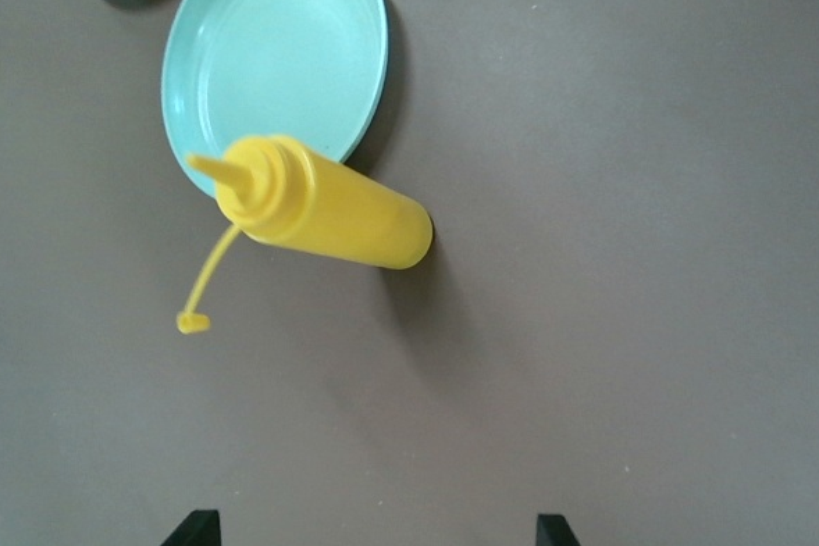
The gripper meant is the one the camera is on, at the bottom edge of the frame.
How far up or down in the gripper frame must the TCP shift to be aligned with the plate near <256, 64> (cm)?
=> The up/down offset of the plate near <256, 64> from the tool axis, in gripper coordinates, is 23.0 centimetres up.
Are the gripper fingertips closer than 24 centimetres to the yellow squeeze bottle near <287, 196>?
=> yes
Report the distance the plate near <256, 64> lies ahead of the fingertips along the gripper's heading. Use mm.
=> To be level with the plate near <256, 64>, the gripper must still advance 265 millimetres.
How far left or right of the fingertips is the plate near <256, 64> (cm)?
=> The left/right displacement of the plate near <256, 64> relative to the tool tip is 10.8 centimetres to the left.
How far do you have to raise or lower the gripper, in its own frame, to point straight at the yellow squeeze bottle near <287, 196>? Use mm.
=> The up/down move of the end effector in its own frame that lines it up with the yellow squeeze bottle near <287, 196> is 107 millimetres up.
